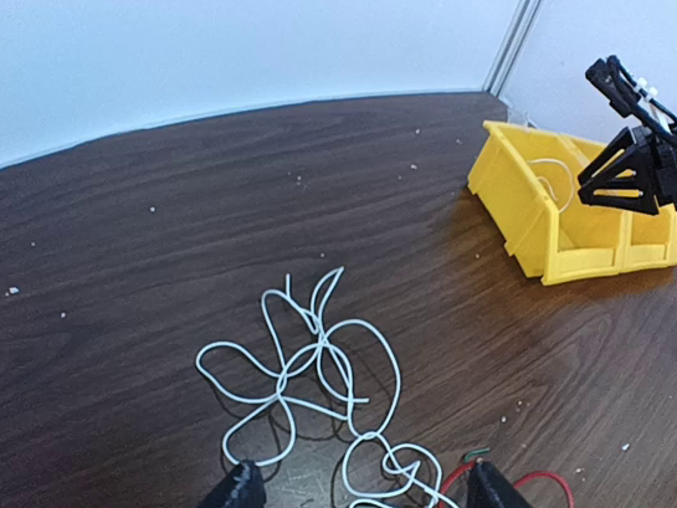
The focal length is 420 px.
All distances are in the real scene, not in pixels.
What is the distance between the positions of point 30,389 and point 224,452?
0.139 meters

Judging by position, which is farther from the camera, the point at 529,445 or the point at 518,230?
the point at 518,230

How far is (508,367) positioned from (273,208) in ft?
0.791

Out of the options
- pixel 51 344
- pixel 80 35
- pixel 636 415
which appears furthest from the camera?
pixel 80 35

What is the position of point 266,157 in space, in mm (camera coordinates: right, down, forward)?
(-74, -99, 418)

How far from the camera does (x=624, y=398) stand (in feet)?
0.972

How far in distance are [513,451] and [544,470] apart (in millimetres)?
29

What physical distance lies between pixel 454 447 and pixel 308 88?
18.69 inches

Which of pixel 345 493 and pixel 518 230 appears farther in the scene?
pixel 518 230

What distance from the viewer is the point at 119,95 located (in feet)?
1.314

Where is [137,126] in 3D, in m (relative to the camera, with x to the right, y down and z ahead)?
(-0.237, -0.151, 0.438)

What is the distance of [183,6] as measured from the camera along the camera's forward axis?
1.212 ft

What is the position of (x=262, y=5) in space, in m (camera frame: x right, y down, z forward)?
(-0.089, -0.284, 0.417)

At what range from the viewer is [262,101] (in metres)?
0.512

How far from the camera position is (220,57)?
17.32 inches

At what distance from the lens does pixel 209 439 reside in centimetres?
22.5

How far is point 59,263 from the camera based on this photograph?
28.2 centimetres

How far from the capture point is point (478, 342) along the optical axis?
31.2cm

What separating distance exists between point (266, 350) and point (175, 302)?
76 millimetres

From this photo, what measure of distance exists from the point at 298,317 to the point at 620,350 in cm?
30.8

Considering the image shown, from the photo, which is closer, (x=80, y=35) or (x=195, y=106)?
(x=80, y=35)

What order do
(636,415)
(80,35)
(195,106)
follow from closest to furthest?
(636,415)
(80,35)
(195,106)

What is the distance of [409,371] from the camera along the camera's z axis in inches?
11.16
